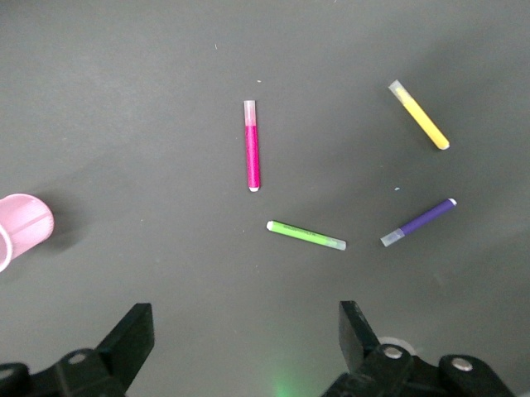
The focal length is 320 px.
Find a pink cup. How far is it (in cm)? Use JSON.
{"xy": [26, 218], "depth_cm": 43.9}
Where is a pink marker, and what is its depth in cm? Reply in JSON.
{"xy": [251, 130], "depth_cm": 46.4}
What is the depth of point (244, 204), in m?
0.503
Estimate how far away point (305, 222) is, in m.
0.516
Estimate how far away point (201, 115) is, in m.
0.463
